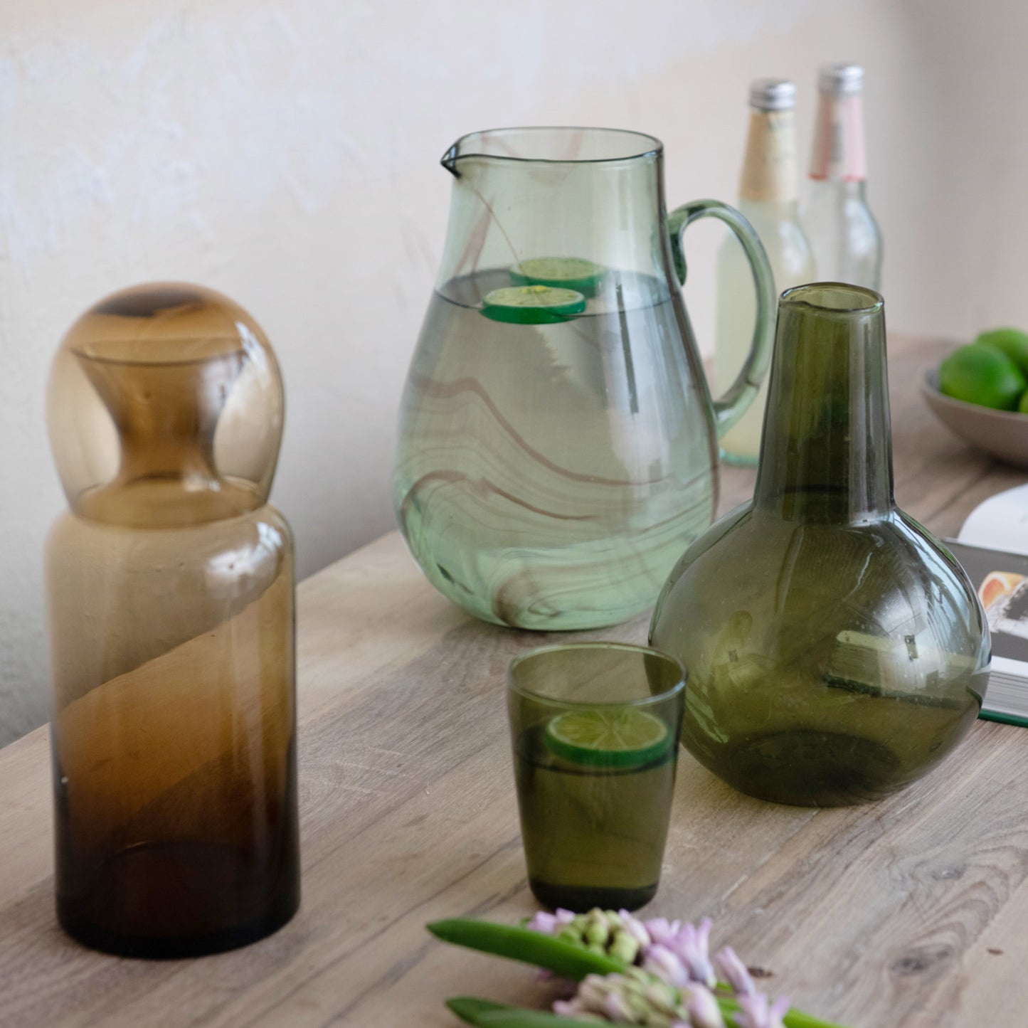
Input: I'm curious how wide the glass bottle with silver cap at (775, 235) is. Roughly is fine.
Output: The real-world width of the glass bottle with silver cap at (775, 235) is close to 57 mm.
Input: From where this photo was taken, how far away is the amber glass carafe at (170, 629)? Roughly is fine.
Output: The distance from the camera to the amber glass carafe at (170, 629) is 762 mm.
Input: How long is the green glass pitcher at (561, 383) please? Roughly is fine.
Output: The estimate for the length of the green glass pitcher at (561, 383) is 243 mm.
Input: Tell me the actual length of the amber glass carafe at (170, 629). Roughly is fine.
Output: Lengthwise, the amber glass carafe at (170, 629) comes in at around 252 mm.
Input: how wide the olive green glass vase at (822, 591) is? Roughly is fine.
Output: Measured across, the olive green glass vase at (822, 591) comes to 133 mm.
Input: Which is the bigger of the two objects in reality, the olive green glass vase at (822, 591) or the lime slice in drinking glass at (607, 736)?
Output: Comparing the real dimensions of the olive green glass vase at (822, 591) and the lime slice in drinking glass at (607, 736), the bigger is the olive green glass vase.
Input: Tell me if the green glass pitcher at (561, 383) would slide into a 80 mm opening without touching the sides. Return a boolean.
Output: false
